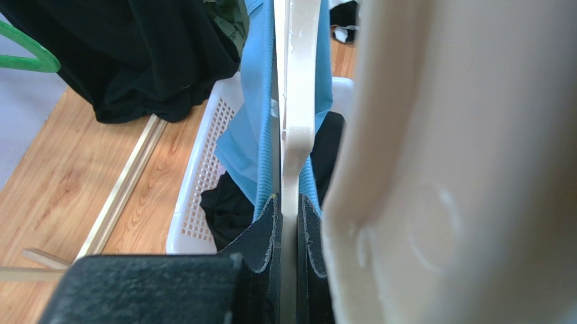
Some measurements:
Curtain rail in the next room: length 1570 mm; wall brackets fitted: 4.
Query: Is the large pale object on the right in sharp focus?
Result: No, it is blurry because it is out of focus.
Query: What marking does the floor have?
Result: A wood grain pattern
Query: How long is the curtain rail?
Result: The curtain rail is 1570 mm long.
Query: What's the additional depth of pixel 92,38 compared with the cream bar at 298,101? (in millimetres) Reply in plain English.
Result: From the camera, pixel 92,38 is more distant than the cream bar at 298,101 by 395 mm.
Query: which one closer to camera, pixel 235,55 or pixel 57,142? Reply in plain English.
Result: When pixel 235,55 and pixel 57,142 are compared by distance to the camera, the closer is pixel 235,55.
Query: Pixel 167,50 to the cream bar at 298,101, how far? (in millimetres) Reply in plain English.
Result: A string stretched from pixel 167,50 to the cream bar at 298,101 would measure 435 mm.
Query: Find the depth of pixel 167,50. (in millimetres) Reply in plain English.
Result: The distance from the camera to pixel 167,50 is 454 mm.
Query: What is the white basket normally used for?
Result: It is normally used for holding or carrying things such as laundry.
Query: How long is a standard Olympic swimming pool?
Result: A standard Olympic swimming pool is 50 metres long.
